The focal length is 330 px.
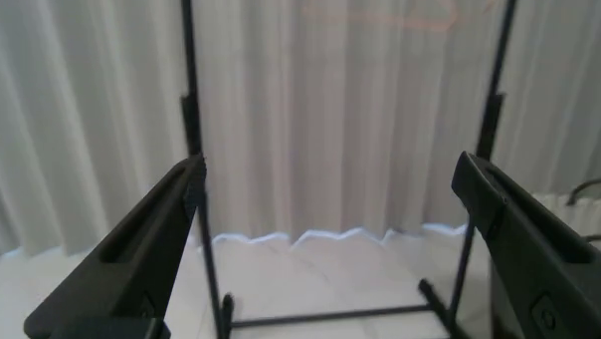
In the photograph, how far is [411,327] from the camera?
3.342ft

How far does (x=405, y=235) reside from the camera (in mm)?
1515

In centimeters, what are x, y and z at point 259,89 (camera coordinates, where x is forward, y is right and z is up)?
(127.8, -16.1, 31.5)

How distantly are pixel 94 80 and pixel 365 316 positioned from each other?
128.2cm

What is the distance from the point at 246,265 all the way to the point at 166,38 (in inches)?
36.01

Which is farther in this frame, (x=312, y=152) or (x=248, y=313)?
(x=312, y=152)

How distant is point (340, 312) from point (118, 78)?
1156 mm

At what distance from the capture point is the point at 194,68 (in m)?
0.642

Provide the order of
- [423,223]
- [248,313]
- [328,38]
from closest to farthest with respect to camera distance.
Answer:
[248,313], [328,38], [423,223]

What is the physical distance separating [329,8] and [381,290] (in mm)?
1066

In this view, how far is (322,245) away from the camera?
4.744 feet

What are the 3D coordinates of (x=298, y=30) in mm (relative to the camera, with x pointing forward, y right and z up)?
(1219, -8, 522)

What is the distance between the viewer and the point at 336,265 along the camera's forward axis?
1.319 meters

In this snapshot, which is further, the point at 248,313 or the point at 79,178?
the point at 79,178

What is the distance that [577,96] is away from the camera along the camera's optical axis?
1.404 metres

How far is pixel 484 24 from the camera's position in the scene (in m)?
1.275

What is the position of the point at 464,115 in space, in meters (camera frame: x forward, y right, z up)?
(1.379, 0.705, 0.233)

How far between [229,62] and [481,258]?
51.12 inches

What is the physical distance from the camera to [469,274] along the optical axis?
1.248 m

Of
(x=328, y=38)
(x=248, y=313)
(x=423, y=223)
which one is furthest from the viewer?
(x=423, y=223)

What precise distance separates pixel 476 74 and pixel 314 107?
2.246 feet

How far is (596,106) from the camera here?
142.9 centimetres

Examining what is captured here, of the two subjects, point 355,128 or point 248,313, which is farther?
point 355,128
